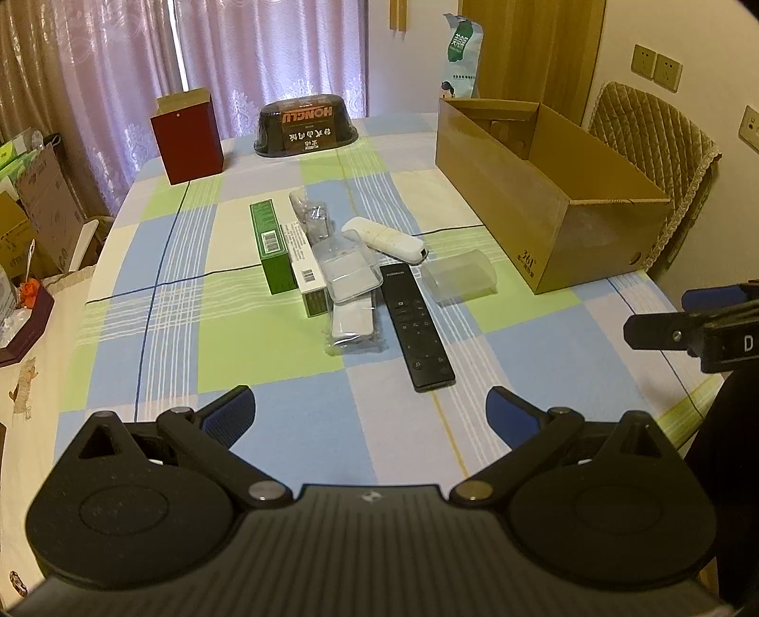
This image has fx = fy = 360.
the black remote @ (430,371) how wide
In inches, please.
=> 1.5 inches
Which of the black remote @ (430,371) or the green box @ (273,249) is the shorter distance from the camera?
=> The black remote
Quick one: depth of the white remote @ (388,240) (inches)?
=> 16.8 inches
